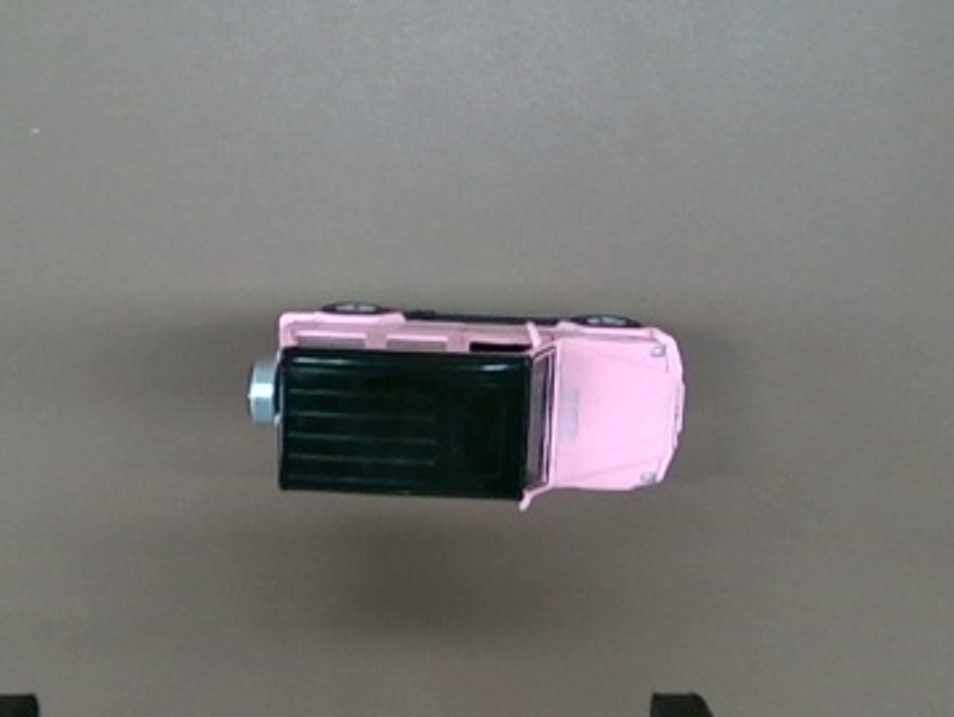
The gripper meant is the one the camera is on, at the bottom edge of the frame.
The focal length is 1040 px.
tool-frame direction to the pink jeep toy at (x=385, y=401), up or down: up
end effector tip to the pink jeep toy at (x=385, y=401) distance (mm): 135
